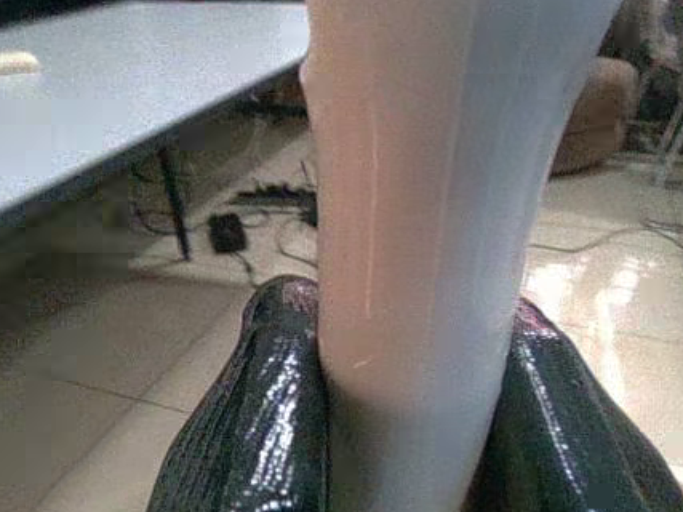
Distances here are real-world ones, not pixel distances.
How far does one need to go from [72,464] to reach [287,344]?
1077mm

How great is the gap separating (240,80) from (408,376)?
2.305ft

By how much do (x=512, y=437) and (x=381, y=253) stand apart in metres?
0.023

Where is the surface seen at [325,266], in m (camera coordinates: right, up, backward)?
(-0.002, -0.001, -0.066)

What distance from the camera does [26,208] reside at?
46.3cm

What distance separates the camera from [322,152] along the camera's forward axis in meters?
0.061

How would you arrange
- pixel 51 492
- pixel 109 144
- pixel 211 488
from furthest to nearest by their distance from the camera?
pixel 51 492 > pixel 109 144 > pixel 211 488

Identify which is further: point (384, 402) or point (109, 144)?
point (109, 144)

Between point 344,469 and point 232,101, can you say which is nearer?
point 344,469

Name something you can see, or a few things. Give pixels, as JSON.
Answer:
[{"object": "white broom handle", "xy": [435, 188]}]

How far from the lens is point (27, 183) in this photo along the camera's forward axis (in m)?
0.482

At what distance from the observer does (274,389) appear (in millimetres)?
61

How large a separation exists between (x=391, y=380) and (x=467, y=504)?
0.024m

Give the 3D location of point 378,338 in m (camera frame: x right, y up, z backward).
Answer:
(0.003, -0.008, -0.063)

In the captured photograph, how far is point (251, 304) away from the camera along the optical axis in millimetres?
76

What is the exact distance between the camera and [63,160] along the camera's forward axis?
1.707 ft

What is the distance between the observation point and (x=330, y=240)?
0.063 metres

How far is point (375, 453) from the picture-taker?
0.069 meters
